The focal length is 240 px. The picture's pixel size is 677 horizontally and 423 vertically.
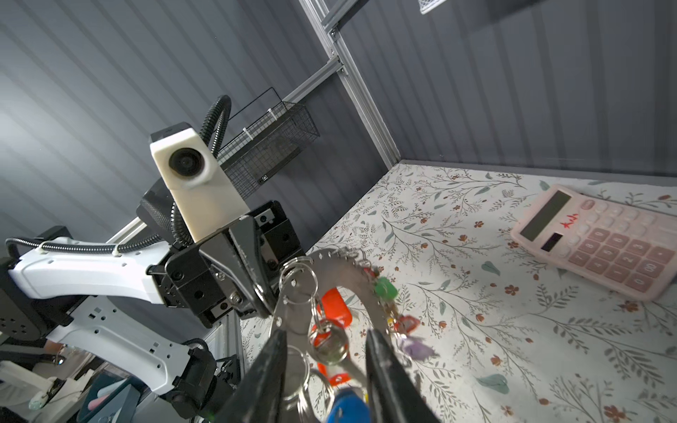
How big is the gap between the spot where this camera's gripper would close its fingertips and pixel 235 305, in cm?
11.8

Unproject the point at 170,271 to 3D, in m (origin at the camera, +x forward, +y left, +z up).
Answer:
(0.176, 0.115, -0.046)

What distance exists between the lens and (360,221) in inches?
28.13

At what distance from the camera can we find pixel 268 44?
67.8 centimetres

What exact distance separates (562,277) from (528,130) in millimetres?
284

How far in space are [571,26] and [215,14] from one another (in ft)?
2.402

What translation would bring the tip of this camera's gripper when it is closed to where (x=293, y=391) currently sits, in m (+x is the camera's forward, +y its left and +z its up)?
(0.004, 0.012, -0.022)

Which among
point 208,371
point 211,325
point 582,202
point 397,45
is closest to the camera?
point 211,325

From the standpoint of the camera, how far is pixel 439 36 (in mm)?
485

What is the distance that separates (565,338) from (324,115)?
0.720 metres

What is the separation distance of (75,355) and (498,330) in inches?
57.98

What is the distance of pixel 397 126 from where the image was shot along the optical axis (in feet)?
2.574

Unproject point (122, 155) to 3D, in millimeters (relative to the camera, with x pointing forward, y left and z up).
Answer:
(598, 515, 119)

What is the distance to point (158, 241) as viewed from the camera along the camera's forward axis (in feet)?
1.057

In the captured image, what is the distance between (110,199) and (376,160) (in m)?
0.806

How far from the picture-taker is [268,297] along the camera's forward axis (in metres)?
0.131

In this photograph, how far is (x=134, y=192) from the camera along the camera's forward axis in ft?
2.042

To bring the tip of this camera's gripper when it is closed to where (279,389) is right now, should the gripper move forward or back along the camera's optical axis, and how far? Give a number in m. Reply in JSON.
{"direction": "back", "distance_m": 0.022}

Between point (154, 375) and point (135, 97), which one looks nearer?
point (154, 375)

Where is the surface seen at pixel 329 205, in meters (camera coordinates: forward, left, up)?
(0.849, -0.011, 0.003)

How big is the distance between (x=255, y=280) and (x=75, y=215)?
0.732 m

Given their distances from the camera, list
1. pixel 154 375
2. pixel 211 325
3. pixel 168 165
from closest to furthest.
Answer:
pixel 168 165, pixel 211 325, pixel 154 375

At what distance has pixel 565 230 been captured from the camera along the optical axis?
339 millimetres

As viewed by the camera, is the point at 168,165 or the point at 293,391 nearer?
the point at 293,391

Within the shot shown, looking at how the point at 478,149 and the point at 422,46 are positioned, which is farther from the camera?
the point at 478,149

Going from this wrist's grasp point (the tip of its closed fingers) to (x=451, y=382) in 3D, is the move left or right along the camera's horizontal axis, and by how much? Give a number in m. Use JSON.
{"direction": "right", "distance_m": 0.168}

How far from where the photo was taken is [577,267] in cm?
30.6
